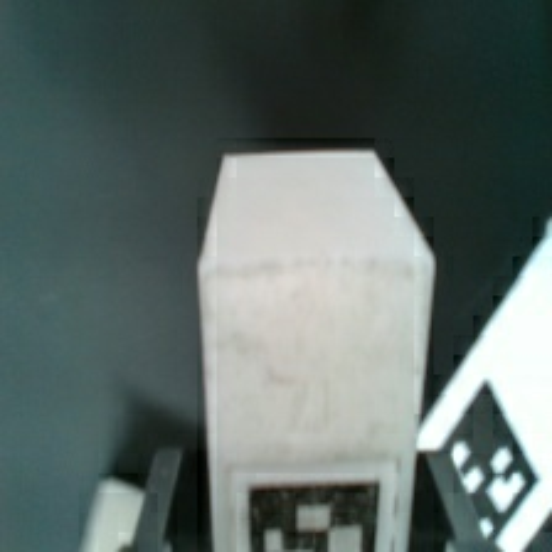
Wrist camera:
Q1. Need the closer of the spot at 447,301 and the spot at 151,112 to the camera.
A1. The spot at 151,112

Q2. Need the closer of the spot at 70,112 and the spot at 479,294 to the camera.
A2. The spot at 70,112

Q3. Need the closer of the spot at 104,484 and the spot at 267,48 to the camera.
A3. The spot at 267,48

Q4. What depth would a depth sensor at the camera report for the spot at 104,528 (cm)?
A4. Around 14.9 cm

